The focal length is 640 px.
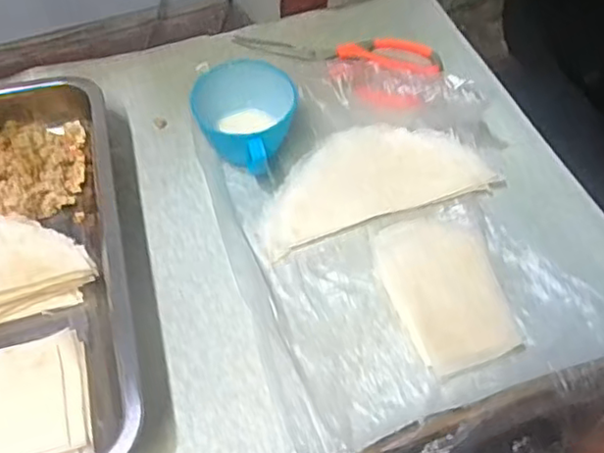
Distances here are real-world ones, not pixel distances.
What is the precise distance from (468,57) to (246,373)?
0.38m

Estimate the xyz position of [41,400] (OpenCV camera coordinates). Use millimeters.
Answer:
(-169, 113, 412)

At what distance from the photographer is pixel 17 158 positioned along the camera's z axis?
516 mm

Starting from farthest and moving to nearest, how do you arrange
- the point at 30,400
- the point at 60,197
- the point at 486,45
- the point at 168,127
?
the point at 486,45 → the point at 168,127 → the point at 60,197 → the point at 30,400

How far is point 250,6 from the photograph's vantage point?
1520 mm

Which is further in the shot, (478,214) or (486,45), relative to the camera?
(486,45)

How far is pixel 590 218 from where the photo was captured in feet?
1.71

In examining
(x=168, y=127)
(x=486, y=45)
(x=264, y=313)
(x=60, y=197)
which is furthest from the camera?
(x=486, y=45)

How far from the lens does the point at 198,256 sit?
19.92 inches

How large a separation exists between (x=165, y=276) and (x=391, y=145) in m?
0.22

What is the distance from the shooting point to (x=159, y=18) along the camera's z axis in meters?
1.49

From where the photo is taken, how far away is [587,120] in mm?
1340

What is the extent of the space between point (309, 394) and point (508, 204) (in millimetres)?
236

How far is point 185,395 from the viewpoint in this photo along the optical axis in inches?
17.40

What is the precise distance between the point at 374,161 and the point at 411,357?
6.85 inches

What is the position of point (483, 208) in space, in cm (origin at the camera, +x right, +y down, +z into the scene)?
(15.1, -1.5, 52.8)

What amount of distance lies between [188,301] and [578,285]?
296 millimetres

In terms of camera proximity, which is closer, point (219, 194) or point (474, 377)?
point (474, 377)

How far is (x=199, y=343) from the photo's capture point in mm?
465

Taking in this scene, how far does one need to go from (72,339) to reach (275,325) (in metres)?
0.14

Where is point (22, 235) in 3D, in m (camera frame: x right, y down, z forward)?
(-0.211, 0.007, 0.479)

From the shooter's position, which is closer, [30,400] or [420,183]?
[30,400]

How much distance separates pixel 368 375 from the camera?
1.476 feet
